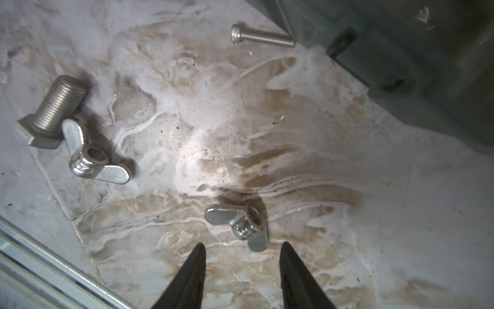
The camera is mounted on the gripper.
Q1. If the thick bolt @ (40, 127) were shoved sideways into the thin screw @ (240, 33), which side of the thick bolt @ (40, 127) would take the hit, right or left, as the camera sees it? Answer in JSON.
A1. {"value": "right"}

Q2. From this camera angle, which side of the thick bolt @ (40, 127) should you search to find the thin screw @ (240, 33): left or right? Answer in JSON.
A2. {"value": "right"}

